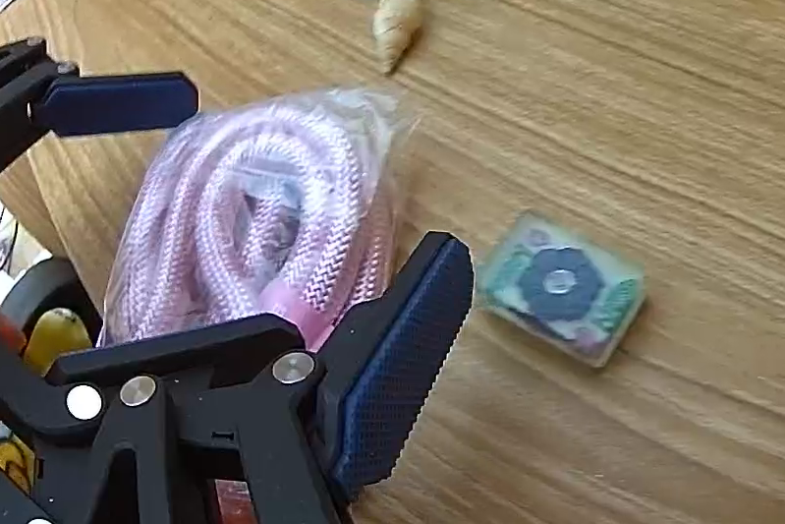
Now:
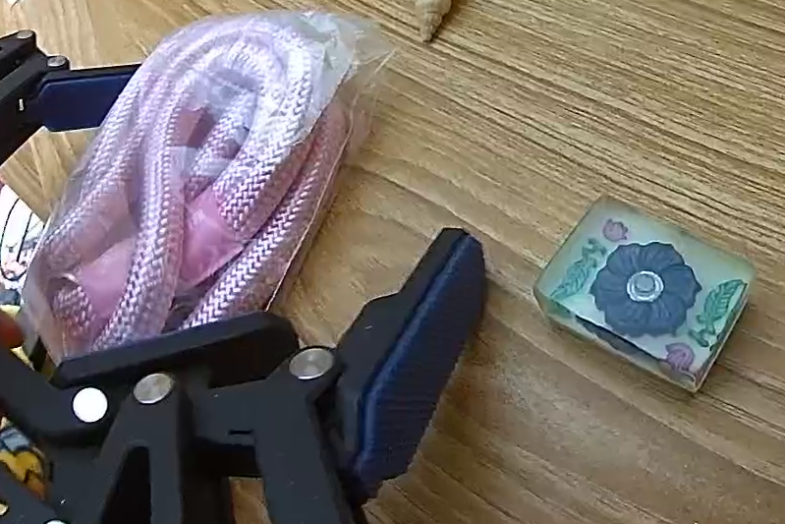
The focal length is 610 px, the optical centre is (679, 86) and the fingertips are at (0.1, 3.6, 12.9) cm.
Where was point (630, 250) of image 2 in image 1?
[549, 253]
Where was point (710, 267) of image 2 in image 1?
[612, 268]
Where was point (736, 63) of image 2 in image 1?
[651, 98]
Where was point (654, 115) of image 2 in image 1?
[577, 142]
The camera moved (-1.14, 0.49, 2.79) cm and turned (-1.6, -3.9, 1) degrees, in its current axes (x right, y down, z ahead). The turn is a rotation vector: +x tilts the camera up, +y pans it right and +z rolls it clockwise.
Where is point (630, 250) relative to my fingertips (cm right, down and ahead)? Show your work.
Same point in image 1: (549, 253)
Lens distortion: too large to triangulate
Estimated depth ~ 11.3 cm
Right of the camera = (x - centre x) * depth / focal length = (630 - 679) * 11.3 / 610 = -0.9 cm
Down from the camera = (y - centre y) * depth / focal length = (250 - 86) * 11.3 / 610 = 3.0 cm
Offset = (right, down, depth) - fingertips = (-0.9, 3.0, 11.3) - (0.1, 3.6, 12.9) = (-1.0, -0.6, -1.6) cm
Between the fingers? yes
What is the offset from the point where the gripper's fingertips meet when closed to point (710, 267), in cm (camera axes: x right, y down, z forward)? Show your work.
Same point in image 1: (612, 268)
Lens distortion: too large to triangulate
Estimated depth ~ 11.0 cm
Right of the camera = (x - centre x) * depth / focal length = (710 - 679) * 11.0 / 610 = 0.6 cm
Down from the camera = (y - centre y) * depth / focal length = (267 - 86) * 11.0 / 610 = 3.3 cm
Offset = (right, down, depth) - fingertips = (0.6, 3.3, 11.0) - (0.1, 3.6, 12.9) = (0.5, -0.3, -1.9) cm
Between the fingers? yes
